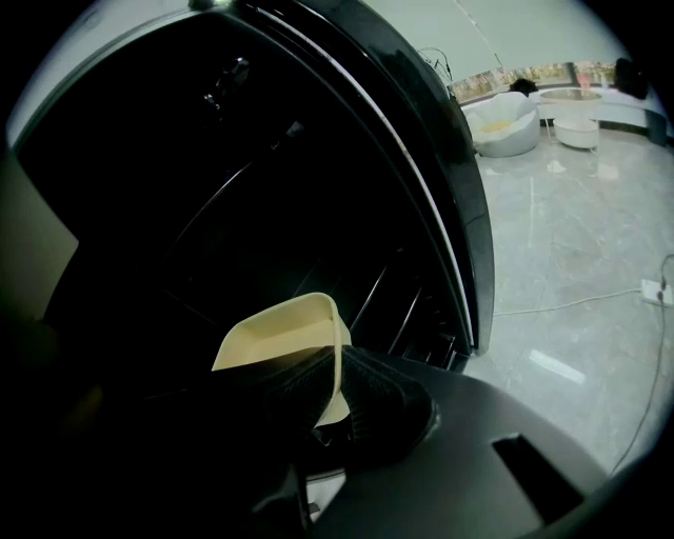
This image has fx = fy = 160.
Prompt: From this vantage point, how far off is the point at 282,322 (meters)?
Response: Roughly 0.176 m.

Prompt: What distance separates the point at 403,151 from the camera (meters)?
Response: Roughly 0.120 m.

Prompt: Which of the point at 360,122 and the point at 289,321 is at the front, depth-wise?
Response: The point at 360,122.

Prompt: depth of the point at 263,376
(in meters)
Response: Roughly 0.060 m.

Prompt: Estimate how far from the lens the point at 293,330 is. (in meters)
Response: Roughly 0.180 m.

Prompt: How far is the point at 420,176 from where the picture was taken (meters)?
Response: Roughly 0.134 m.

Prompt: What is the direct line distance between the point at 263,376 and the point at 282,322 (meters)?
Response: Roughly 0.121 m.

